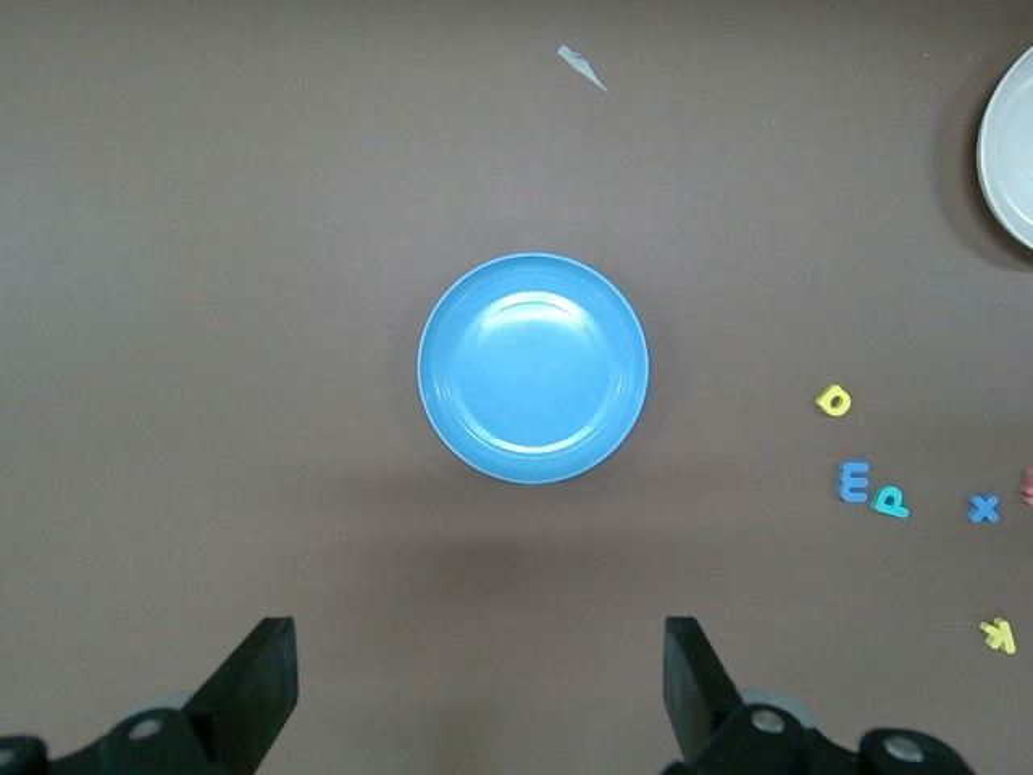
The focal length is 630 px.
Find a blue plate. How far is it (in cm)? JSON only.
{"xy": [533, 370], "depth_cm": 55.6}
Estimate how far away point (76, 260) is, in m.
0.55
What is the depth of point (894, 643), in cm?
58.3
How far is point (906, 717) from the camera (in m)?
0.59
